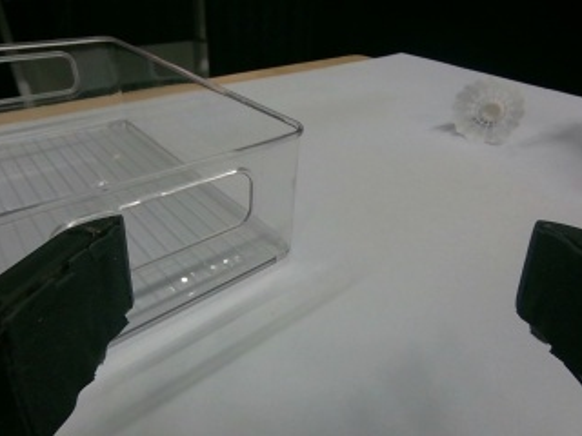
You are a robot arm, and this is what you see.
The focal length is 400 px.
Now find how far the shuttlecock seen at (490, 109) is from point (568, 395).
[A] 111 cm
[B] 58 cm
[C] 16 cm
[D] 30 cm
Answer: [D]
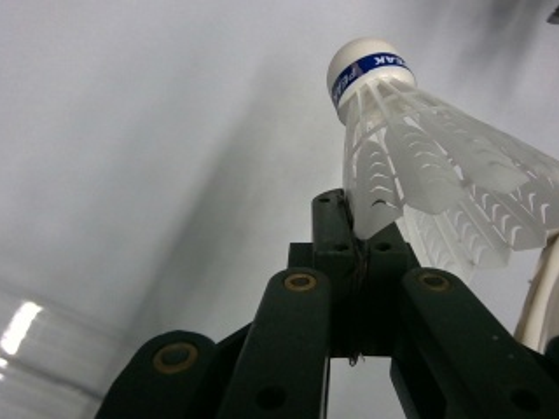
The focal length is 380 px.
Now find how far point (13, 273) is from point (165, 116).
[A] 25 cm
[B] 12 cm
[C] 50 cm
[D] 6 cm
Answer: [B]
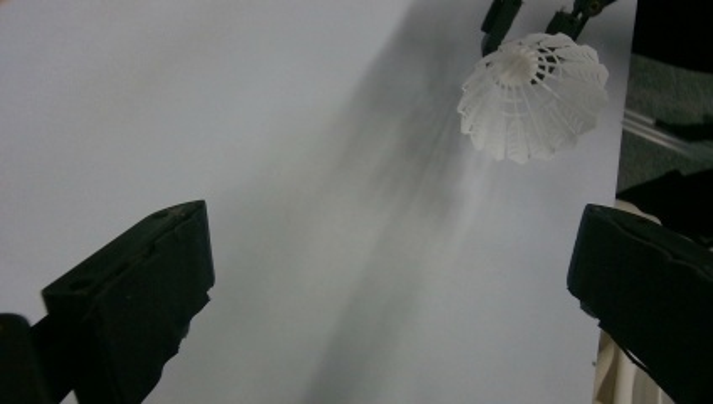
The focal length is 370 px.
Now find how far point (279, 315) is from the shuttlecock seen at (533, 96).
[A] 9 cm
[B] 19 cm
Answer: [B]
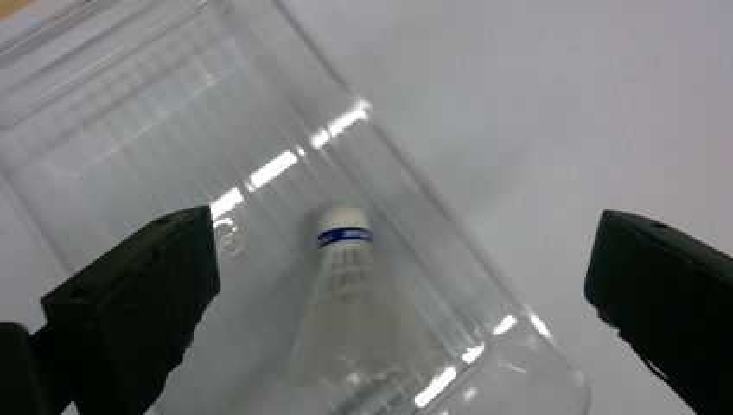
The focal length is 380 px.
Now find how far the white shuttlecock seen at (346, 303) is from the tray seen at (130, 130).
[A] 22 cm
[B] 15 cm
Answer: [B]
